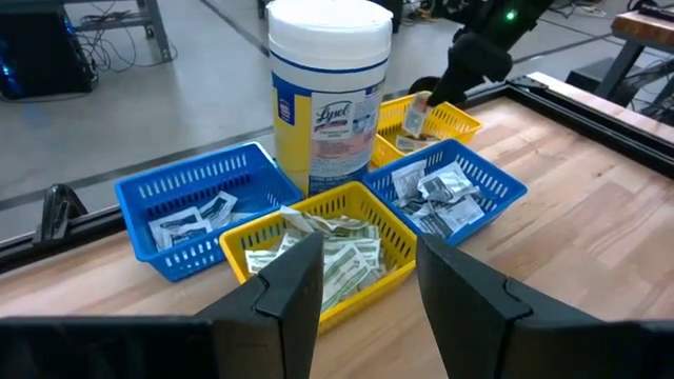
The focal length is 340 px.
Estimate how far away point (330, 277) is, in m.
0.274
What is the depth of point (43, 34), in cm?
197.1
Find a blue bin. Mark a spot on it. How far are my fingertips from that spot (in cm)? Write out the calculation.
Where the fingertips would meet: pixel (371, 252), depth ≈ 11.0 cm
Blue bin: pixel (237, 170), depth ≈ 40.5 cm
Forward = object depth − fingertip depth = 40.5 − 11.0 = 29.5 cm
Right of the fingertips ≈ -13.1 cm
Down from the fingertips ≈ -4.6 cm
Straight-line distance = √(forward² + right² + down²) = √(29.5² + (-13.1)² + (-4.6)²) = 32.6 cm
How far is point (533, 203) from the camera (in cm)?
44.5
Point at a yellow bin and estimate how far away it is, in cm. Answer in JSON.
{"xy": [350, 200], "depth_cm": 36.5}
